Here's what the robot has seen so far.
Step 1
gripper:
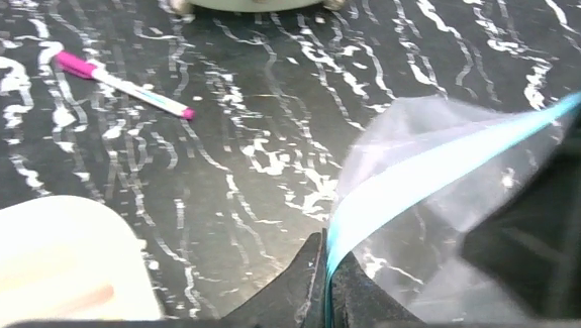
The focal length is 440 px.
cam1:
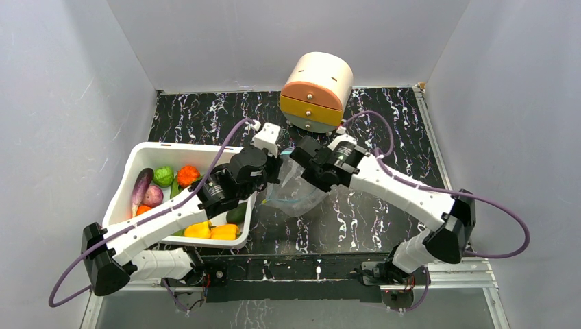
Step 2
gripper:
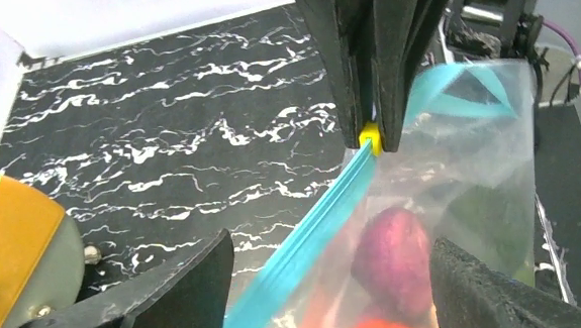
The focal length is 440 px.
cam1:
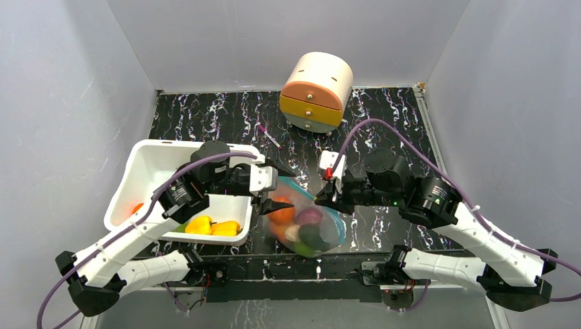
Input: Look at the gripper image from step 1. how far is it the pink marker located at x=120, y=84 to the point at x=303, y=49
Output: About 18.0 cm.
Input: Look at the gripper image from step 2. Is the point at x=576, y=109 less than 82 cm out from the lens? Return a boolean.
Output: True
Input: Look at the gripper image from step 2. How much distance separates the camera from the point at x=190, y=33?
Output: About 75.0 cm.
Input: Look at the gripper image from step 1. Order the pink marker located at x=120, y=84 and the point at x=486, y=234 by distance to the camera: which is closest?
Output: The point at x=486, y=234.
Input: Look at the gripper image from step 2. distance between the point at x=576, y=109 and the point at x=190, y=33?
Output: About 58.1 cm.
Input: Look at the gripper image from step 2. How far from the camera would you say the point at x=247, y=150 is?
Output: About 58.6 cm.
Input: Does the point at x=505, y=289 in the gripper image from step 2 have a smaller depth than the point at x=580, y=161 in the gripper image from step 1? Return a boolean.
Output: True
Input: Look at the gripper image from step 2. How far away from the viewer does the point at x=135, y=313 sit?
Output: About 8.5 cm.
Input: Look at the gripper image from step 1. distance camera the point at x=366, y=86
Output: About 44.4 cm.
